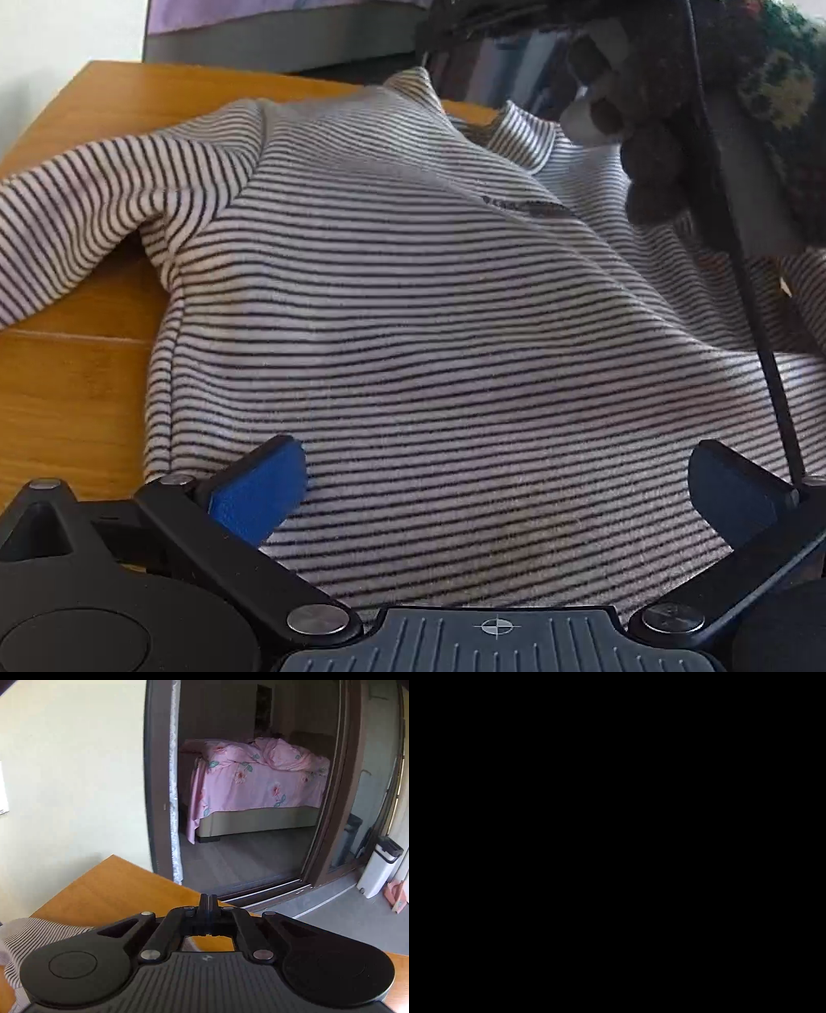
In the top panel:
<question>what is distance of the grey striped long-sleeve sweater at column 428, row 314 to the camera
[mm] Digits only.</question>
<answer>195</answer>
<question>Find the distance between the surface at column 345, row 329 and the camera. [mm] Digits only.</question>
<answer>186</answer>
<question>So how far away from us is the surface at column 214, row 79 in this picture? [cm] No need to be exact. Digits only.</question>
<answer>34</answer>
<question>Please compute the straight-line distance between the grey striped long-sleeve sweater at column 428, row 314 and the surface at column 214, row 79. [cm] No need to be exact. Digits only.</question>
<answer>25</answer>
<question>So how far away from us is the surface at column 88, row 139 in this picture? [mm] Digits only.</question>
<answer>255</answer>
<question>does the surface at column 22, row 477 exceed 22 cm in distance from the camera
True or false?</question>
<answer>false</answer>
